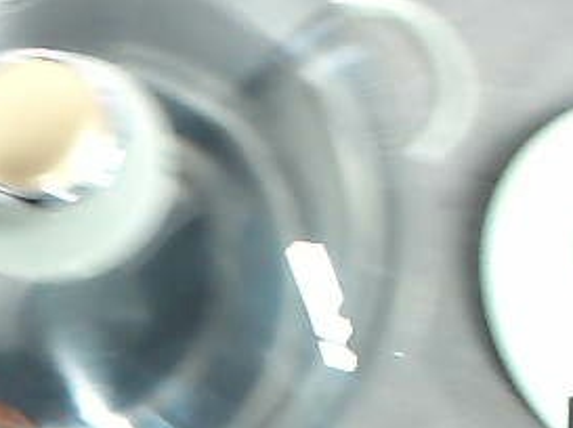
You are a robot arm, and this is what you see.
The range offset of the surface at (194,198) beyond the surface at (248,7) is 7.0 cm.
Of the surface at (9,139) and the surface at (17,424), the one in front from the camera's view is the surface at (9,139).
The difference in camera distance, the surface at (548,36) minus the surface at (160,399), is 12.0 cm.
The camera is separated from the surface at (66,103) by 25.3 cm.
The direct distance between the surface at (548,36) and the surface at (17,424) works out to 33.3 cm.
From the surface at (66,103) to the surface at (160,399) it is 17.7 cm.
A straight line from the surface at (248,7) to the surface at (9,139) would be 13.3 cm long.
